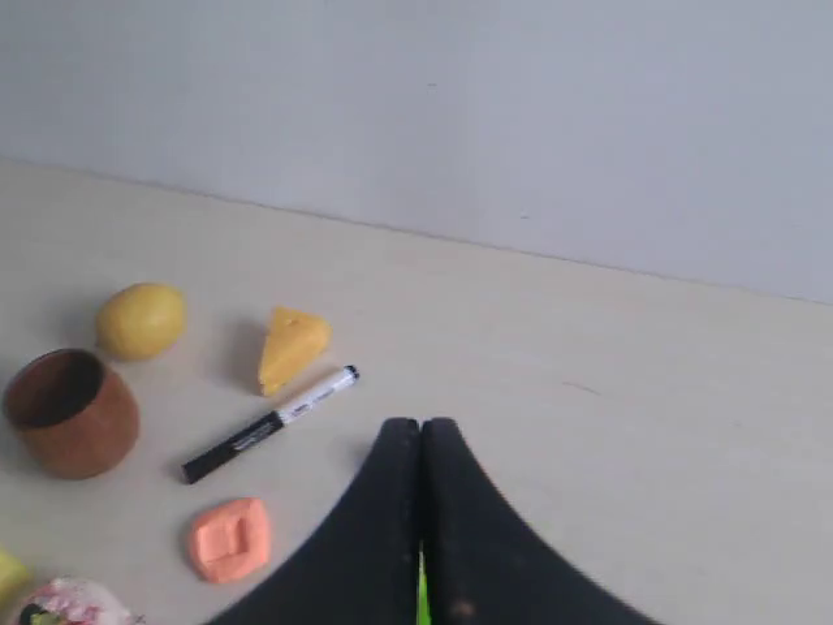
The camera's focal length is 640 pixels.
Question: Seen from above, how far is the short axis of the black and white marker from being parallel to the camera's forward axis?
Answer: about 38 deg

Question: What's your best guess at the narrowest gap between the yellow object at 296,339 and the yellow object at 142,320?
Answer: about 0.077m

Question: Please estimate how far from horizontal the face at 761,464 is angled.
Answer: about 0 deg

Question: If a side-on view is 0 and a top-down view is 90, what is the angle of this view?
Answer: about 50 deg

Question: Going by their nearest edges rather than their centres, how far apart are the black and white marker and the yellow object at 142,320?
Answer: about 0.104m

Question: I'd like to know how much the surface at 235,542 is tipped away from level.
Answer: about 7 deg

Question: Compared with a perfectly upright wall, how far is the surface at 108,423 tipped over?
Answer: about 6 deg

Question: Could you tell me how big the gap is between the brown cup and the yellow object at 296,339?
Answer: about 0.087m

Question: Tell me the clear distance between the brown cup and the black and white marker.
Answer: about 0.040m

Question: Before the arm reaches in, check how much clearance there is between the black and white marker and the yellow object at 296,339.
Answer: about 0.020m

